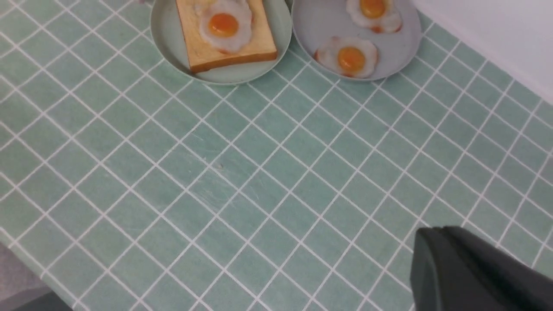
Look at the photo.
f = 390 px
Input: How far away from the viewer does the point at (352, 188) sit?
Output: Approx. 19.7 inches
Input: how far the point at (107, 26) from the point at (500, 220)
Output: Approx. 23.1 inches
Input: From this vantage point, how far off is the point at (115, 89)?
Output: Approx. 20.2 inches
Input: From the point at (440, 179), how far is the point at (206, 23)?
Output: Approx. 14.6 inches
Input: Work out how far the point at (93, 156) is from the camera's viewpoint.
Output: Approx. 18.9 inches
